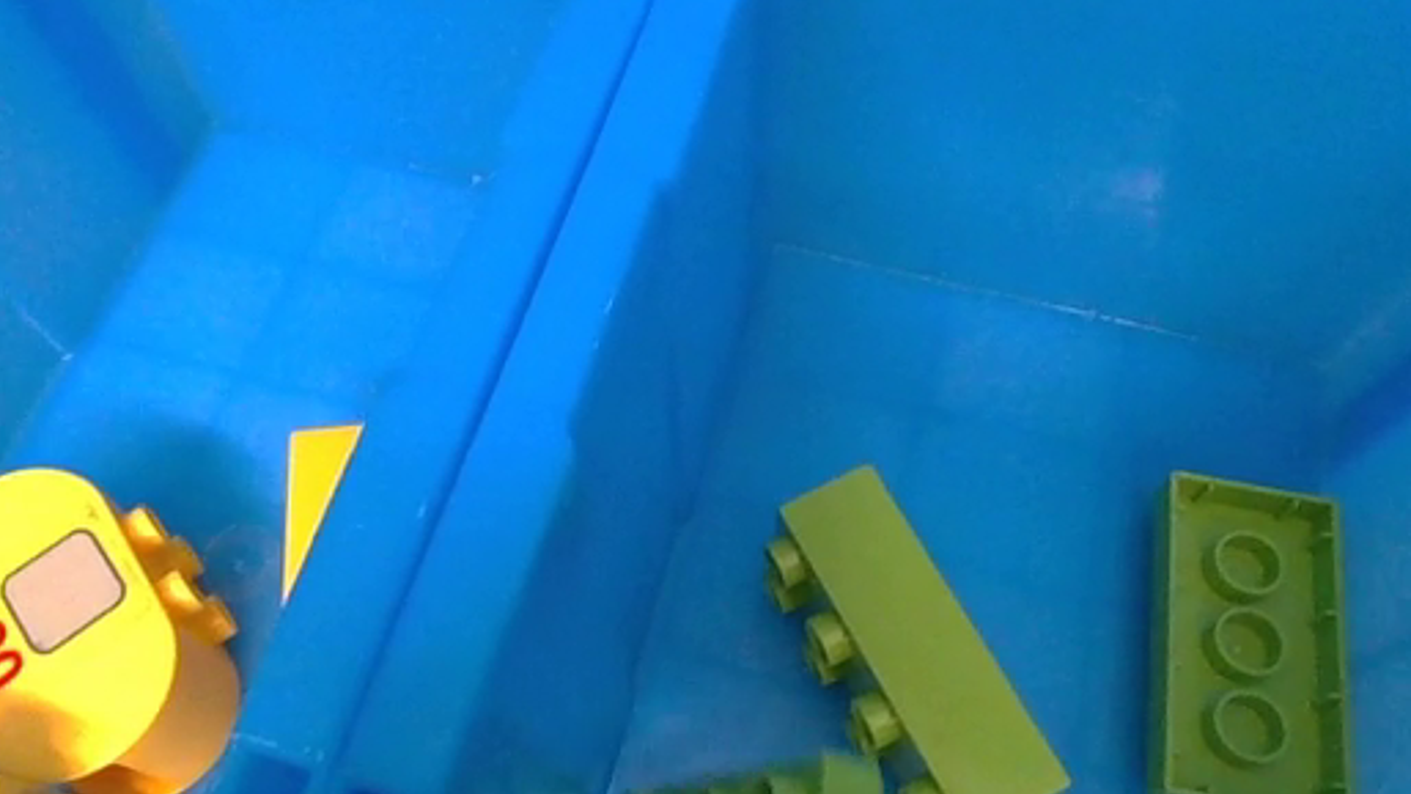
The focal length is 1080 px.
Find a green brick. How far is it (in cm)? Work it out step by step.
Position in the image: (1253, 721)
Endpoints: (1157, 651), (1346, 651)
Apparent size = 1346 − 1157 = 189 px
True size ≈ 3.4 cm
Distance = focal length × true size / apparent size = 1080 × 3.4 / 189 = 19.4 cm
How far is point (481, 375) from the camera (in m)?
0.122
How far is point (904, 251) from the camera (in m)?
0.244
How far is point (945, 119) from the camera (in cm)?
21.1
